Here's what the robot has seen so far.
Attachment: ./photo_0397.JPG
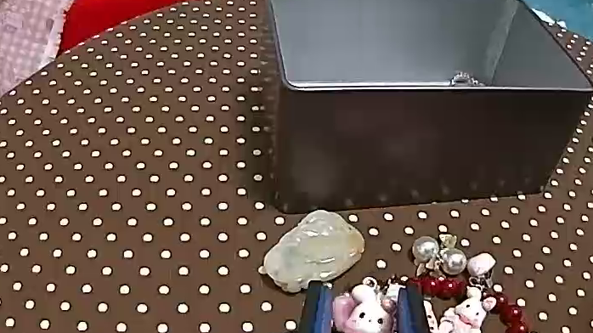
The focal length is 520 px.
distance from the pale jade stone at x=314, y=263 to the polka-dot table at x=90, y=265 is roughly 9.4 centimetres
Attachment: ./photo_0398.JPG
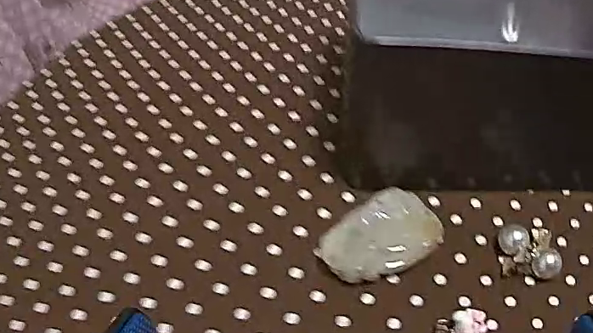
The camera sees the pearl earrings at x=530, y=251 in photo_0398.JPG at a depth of 18.1 centimetres.
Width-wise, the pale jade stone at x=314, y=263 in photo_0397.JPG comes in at 2.7 centimetres.
